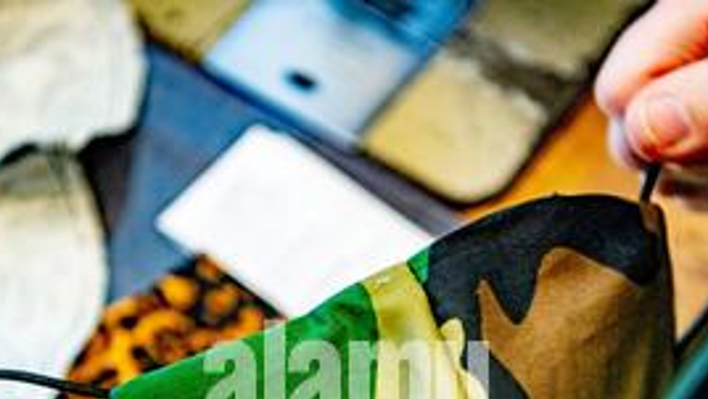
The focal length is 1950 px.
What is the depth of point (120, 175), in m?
0.746
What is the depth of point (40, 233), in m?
0.716
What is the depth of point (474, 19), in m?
0.767
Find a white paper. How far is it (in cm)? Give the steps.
Position in the image: (289, 223)
Edge pixels: (180, 196), (416, 252)
Size in the image = sqrt((416 - 180)^2 + (252 - 196)^2) = 243 px
Physical size ≈ 9.1 cm
Distance from the camera = focal length * physical size / size in the image = 1950 * 9.1 / 243 = 73.0 cm
